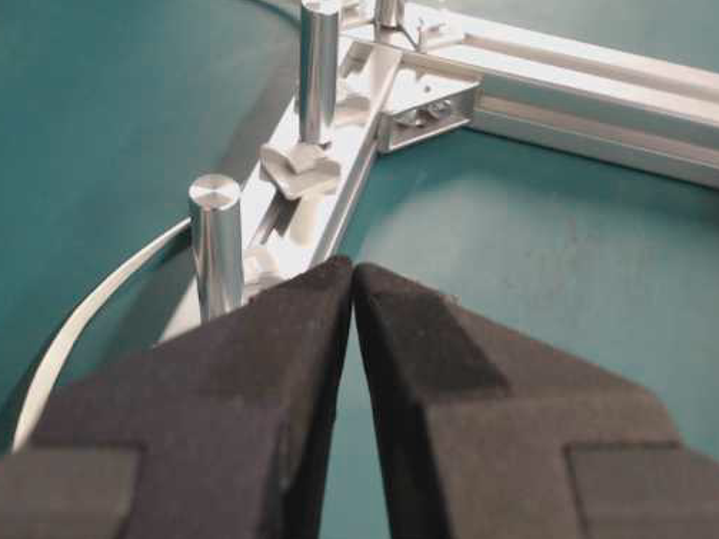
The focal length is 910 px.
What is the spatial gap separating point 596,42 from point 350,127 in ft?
0.489

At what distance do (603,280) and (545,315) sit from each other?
27mm

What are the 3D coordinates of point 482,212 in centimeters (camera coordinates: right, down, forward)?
(4.3, -2.0, 31.6)

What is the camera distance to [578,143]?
33.5 centimetres

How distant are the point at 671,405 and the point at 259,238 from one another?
0.131 metres

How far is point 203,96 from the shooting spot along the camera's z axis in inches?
13.53

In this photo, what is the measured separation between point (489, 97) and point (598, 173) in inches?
1.91

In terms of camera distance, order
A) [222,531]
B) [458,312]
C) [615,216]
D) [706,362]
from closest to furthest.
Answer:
1. [222,531]
2. [458,312]
3. [706,362]
4. [615,216]

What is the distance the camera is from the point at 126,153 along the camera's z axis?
0.320 m

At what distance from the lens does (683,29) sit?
40.1 cm

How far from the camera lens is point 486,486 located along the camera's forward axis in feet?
0.293

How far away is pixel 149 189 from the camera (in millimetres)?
309

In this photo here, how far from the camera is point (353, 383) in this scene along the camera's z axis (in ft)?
0.872

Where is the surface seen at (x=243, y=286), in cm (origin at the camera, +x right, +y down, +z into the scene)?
(-3.1, 0.5, 24.1)

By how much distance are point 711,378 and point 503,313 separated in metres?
0.065

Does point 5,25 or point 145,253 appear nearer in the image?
point 145,253

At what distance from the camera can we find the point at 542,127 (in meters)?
0.334

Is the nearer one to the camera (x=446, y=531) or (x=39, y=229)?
(x=446, y=531)

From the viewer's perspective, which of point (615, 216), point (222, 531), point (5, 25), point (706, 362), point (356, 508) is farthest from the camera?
point (5, 25)

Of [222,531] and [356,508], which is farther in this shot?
[356,508]

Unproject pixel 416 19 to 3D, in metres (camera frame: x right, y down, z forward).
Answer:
(0.021, -0.090, 0.326)

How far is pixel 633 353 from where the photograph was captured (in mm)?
283

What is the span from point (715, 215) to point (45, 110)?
246mm
